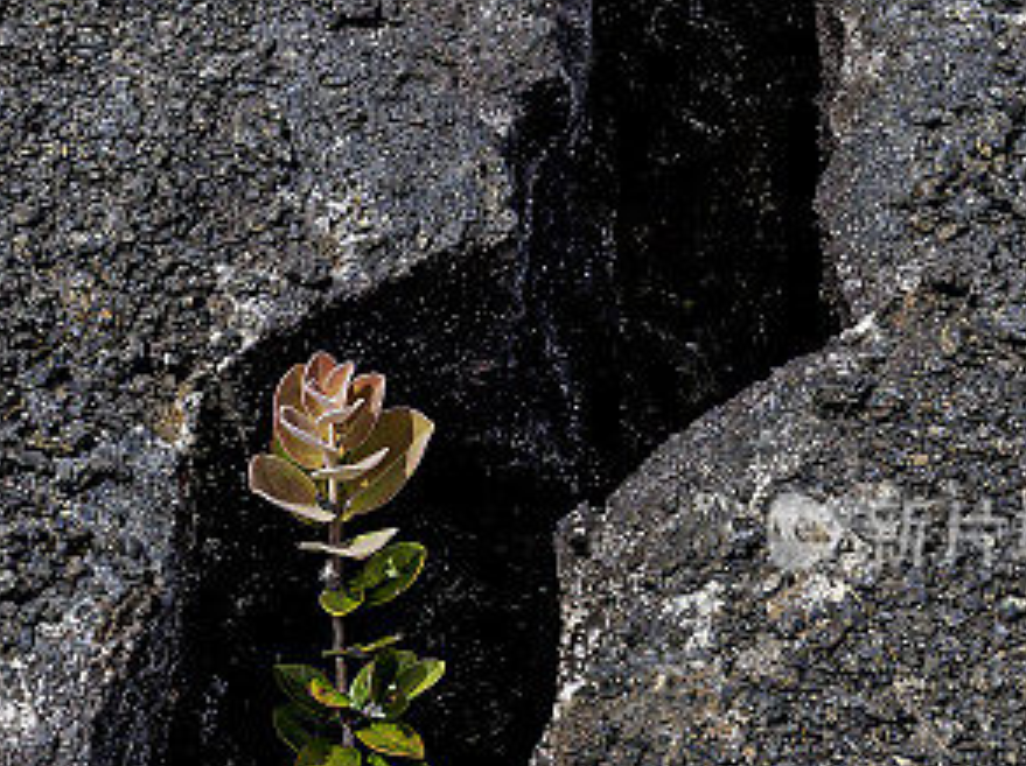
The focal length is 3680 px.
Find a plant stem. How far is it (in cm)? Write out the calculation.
Location: (323, 585)
Endpoints: (334, 491), (355, 739)
Apparent size = √((355 − 334)² + (739 − 491)²) = 249 px
True size ≈ 6.6 cm
Distance = focal length × true size ÷ apparent size = 3680 × 6.6 ÷ 249 = 97.5 cm
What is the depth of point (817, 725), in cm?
91.2
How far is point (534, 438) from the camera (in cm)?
101.3
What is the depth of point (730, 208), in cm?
110.4
